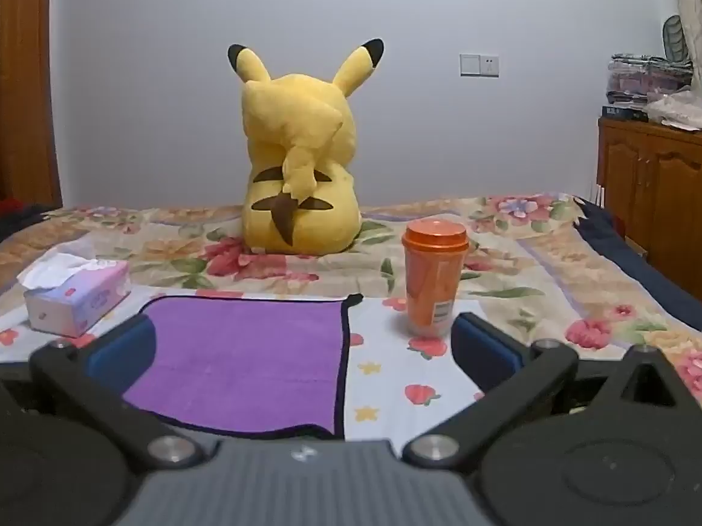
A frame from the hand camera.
[request] In a depth map coloured red for near and blue for far, would the yellow Pikachu plush be redder than the orange cup?
[reply] No.
[request] Which side of the yellow Pikachu plush, right or left in the image, would need padding to protect it from a sideways knock against the orange cup?
[reply] Right.
[request] A gripper starting at the camera moves straight at a fixed speed. Which of the yellow Pikachu plush or the orange cup takes less time to reach?
[reply] The orange cup.
[request] A bar sliding in from the left side of the image would reach which one last, the yellow Pikachu plush or the orange cup?
[reply] The orange cup.
[request] Turning the photo upside down by flipping it top to bottom, on which side would the tissue box at (69, 308) appear, left or right?
[reply] Left.
